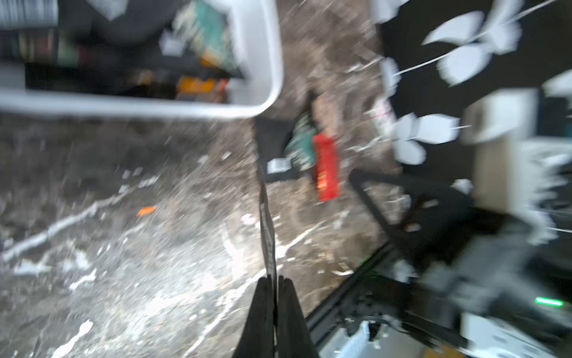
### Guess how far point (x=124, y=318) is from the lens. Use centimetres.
18.5 centimetres

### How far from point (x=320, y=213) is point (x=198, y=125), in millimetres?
233 millimetres

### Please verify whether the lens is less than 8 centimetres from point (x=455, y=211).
no

